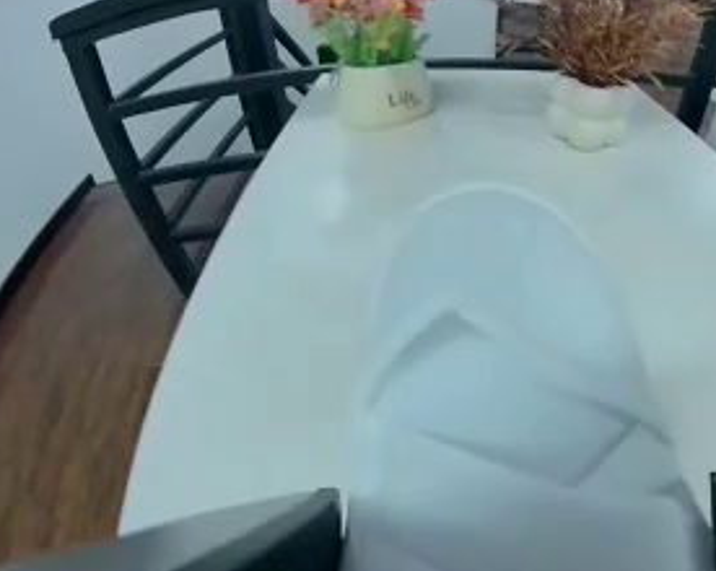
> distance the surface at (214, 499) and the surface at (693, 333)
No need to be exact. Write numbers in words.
thirty-four centimetres
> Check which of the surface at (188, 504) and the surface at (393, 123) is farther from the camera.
the surface at (393, 123)
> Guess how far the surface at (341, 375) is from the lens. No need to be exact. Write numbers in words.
twenty-six centimetres
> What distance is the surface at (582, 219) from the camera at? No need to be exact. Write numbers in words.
thirty-three centimetres
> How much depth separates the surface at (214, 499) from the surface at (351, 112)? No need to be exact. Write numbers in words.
thirty-one centimetres
